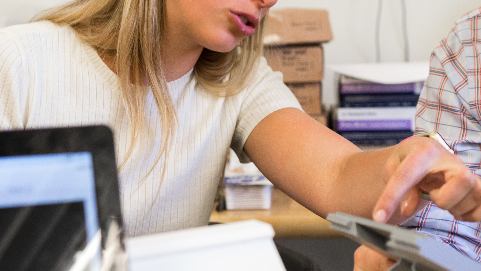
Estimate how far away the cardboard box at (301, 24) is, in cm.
199.2
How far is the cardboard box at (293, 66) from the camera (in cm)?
200.4
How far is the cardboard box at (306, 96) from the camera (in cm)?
200.6
